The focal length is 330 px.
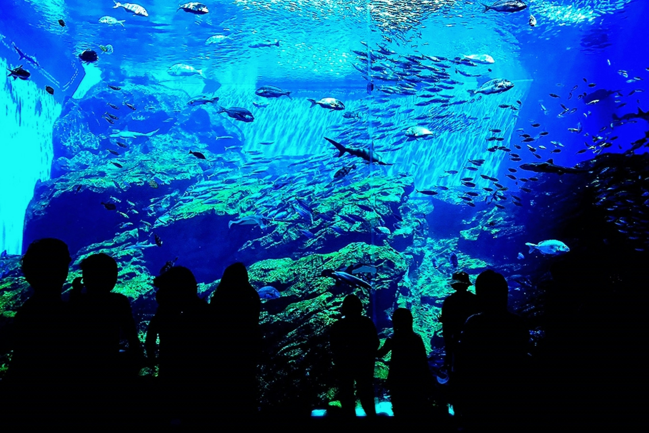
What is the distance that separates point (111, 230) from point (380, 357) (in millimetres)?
17118

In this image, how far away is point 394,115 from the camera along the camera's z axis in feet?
113

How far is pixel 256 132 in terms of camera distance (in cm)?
4675

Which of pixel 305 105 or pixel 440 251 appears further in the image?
pixel 305 105

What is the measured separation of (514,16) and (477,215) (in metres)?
10.8

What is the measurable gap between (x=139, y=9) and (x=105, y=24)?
11.9 m

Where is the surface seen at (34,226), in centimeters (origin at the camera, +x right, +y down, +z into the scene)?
(-1426, 49, 1595)

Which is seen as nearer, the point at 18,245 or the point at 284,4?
the point at 284,4

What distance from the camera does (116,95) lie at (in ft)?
86.2

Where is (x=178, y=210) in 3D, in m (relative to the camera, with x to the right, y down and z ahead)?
(-7.02, -0.27, 15.62)

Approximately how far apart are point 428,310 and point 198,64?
23451mm

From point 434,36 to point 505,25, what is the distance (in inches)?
134

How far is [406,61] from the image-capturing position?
1247cm

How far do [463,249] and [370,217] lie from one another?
812 cm

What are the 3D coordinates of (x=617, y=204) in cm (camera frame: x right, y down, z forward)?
(617, -25, 685)

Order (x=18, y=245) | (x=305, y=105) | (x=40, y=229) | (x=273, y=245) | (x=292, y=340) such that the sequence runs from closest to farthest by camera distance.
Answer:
(x=292, y=340) → (x=273, y=245) → (x=40, y=229) → (x=18, y=245) → (x=305, y=105)

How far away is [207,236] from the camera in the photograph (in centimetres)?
1491

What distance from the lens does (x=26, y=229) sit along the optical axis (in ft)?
53.3

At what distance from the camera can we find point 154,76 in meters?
28.8

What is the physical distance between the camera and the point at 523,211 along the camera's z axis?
15.1m

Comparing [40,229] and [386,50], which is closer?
[386,50]

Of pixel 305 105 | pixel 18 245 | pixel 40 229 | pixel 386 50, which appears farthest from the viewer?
pixel 305 105

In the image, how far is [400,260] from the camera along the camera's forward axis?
10.2m
